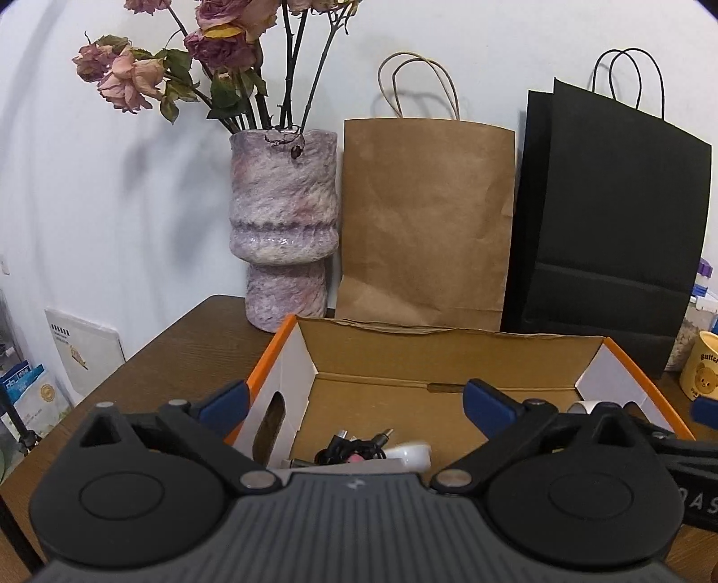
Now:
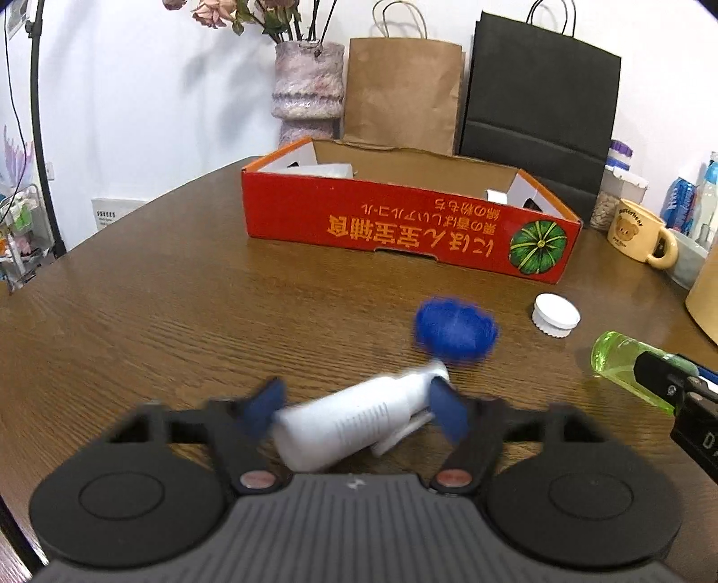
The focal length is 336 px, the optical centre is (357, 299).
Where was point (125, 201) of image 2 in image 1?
[76, 320]
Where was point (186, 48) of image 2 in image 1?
[125, 133]
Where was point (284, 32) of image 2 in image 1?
[242, 113]
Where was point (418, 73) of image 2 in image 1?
[453, 180]
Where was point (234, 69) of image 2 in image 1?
[182, 166]
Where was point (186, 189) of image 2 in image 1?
[117, 386]
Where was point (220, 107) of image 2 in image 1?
[168, 220]
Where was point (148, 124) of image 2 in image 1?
[89, 233]
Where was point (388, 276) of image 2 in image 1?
out of view
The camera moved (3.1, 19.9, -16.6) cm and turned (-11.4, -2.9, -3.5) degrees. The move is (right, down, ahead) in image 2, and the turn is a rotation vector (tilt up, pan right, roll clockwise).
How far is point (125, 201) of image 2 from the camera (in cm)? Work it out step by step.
Match in image 1: (76, 320)
Lens distortion: too large to triangulate
Estimated depth ≈ 87.8 cm
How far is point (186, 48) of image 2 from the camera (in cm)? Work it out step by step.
Match in image 1: (125, 133)
Lens distortion: too large to triangulate
Estimated depth ≈ 57.8 cm
